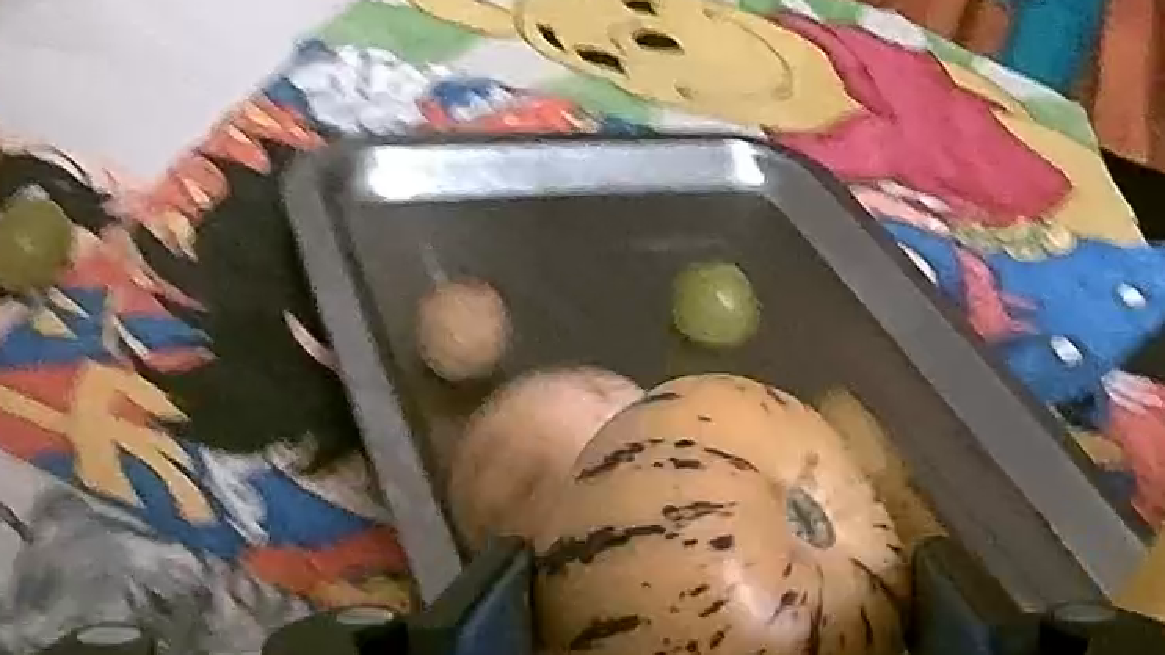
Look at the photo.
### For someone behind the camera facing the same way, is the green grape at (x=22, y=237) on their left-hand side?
Yes.

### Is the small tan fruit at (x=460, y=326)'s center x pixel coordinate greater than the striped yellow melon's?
No.

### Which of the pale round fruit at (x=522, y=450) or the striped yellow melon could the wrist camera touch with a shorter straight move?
The striped yellow melon.

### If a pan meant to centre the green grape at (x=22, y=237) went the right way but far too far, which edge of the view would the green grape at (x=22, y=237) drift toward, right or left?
Right.

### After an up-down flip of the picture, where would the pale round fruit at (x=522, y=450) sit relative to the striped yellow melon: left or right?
Left.

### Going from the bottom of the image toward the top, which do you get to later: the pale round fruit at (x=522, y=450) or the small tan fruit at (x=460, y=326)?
The small tan fruit.

